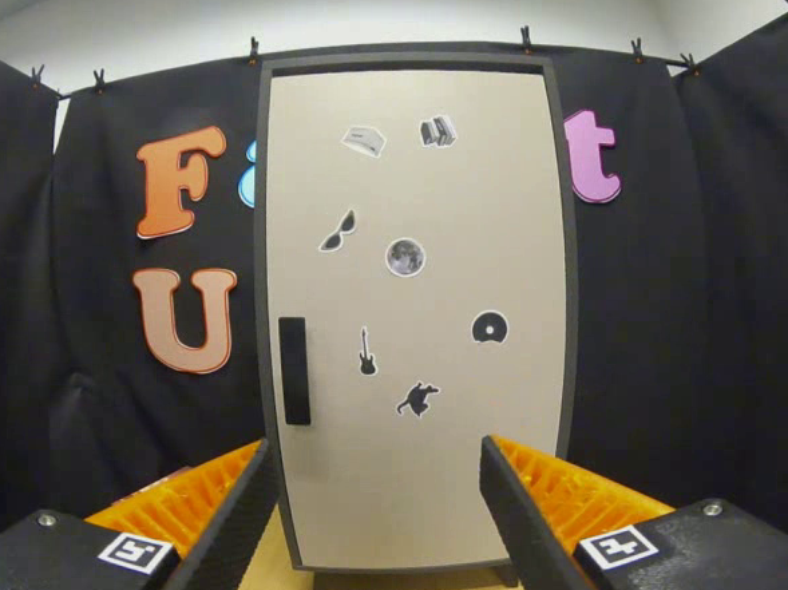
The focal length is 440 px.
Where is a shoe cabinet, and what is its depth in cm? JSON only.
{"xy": [418, 313], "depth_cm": 47.1}
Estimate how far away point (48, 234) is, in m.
0.94
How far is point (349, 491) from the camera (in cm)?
48.2
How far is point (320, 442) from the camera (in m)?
0.48
